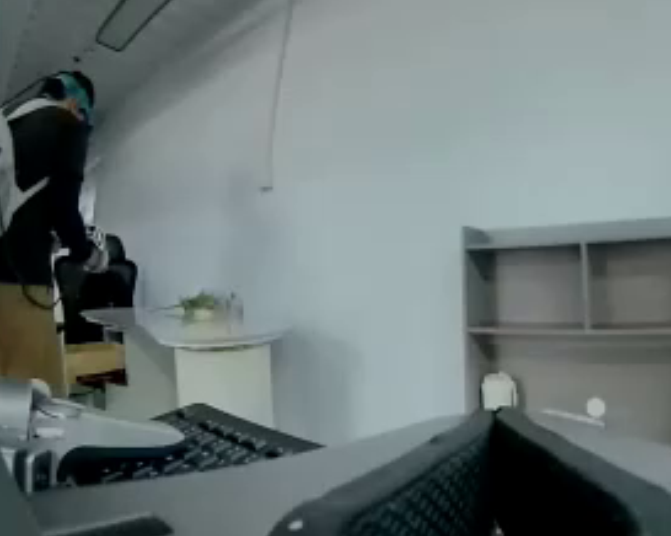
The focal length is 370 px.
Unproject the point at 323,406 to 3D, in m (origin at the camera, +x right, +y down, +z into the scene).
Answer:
(-0.064, 0.516, 1.431)

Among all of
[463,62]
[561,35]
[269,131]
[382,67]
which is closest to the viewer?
[561,35]

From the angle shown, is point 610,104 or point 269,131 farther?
point 269,131

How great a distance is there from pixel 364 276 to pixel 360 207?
0.245 meters

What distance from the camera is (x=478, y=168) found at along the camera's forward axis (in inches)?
40.39

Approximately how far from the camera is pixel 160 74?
2947 mm

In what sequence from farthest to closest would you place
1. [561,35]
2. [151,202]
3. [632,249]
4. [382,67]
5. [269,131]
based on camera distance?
[151,202]
[269,131]
[382,67]
[561,35]
[632,249]

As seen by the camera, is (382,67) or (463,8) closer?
(463,8)

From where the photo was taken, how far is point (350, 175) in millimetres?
1383

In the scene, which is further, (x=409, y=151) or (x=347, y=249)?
(x=347, y=249)

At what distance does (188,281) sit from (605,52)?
2.217 meters

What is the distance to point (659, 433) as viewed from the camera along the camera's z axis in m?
0.650

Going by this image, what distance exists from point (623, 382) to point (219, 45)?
2.751 metres

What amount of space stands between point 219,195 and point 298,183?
61.8 cm

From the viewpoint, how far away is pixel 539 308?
88.2 cm

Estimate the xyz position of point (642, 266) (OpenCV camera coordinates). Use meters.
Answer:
(0.728, 0.015, 0.689)

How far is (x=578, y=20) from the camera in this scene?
2.630ft

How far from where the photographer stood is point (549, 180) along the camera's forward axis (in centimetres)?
87.0

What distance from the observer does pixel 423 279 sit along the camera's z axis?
114.3 cm

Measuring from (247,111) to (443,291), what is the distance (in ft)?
4.700

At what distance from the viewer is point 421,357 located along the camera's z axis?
1.141 m

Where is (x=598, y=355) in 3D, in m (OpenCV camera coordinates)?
(0.637, 0.245, 0.768)

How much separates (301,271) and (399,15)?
108.5 centimetres
